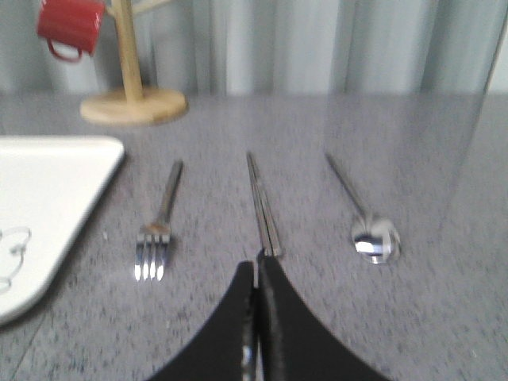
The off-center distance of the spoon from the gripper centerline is 9.4 cm to the right.
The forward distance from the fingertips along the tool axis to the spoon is 17.6 cm.
